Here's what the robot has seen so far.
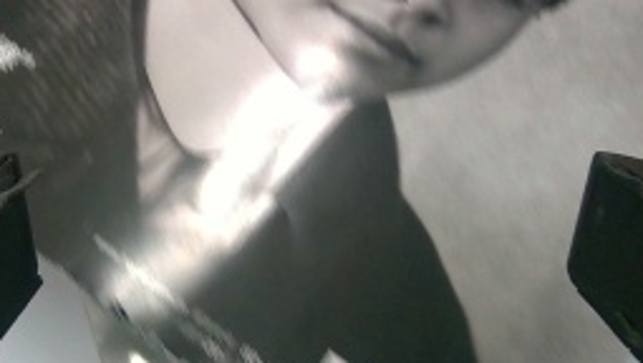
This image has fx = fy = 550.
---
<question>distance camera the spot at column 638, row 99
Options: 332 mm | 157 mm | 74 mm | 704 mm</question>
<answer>157 mm</answer>
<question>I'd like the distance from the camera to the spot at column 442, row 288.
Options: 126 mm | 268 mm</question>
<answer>126 mm</answer>
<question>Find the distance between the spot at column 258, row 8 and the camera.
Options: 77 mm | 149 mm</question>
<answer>149 mm</answer>
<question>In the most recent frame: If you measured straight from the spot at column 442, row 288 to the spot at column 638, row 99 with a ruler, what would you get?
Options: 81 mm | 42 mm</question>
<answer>81 mm</answer>
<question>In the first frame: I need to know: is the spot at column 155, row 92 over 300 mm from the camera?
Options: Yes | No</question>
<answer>No</answer>
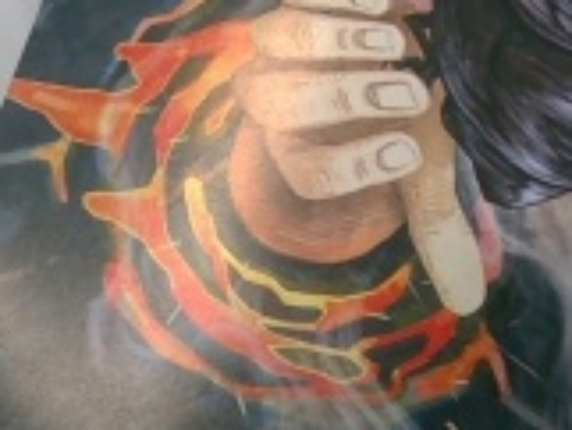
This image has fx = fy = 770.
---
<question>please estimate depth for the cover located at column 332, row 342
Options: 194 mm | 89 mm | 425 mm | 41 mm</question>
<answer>89 mm</answer>
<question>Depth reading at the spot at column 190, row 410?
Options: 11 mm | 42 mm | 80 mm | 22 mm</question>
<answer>80 mm</answer>
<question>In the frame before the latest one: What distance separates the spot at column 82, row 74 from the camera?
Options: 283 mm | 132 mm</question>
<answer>132 mm</answer>
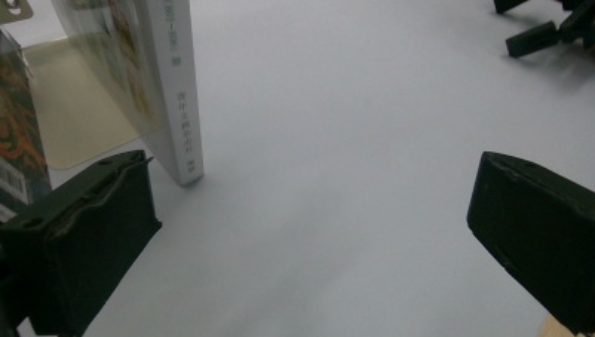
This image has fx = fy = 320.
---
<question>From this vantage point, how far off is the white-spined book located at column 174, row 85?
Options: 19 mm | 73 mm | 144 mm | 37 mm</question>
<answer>144 mm</answer>
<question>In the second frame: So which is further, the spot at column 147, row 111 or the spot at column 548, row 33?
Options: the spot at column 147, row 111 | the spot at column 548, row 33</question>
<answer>the spot at column 548, row 33</answer>
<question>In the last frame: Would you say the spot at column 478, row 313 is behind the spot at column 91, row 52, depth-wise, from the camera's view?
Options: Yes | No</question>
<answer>No</answer>
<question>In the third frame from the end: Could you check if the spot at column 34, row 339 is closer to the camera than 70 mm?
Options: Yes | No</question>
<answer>No</answer>
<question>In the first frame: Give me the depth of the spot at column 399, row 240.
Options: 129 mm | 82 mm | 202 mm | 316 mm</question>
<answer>129 mm</answer>
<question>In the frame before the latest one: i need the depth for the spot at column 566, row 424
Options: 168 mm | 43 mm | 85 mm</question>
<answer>85 mm</answer>
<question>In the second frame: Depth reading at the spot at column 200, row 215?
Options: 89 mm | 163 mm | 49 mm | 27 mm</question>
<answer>89 mm</answer>
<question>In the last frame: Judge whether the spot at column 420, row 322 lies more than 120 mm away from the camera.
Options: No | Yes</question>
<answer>Yes</answer>
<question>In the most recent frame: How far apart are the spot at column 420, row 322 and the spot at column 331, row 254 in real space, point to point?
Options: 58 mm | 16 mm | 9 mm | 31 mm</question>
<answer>58 mm</answer>
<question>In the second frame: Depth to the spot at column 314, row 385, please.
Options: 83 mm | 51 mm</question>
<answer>83 mm</answer>
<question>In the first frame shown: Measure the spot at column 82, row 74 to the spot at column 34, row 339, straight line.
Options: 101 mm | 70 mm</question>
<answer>70 mm</answer>
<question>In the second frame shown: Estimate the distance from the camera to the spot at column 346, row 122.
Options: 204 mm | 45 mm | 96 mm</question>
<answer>96 mm</answer>
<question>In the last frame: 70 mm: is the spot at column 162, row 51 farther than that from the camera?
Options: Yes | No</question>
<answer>Yes</answer>
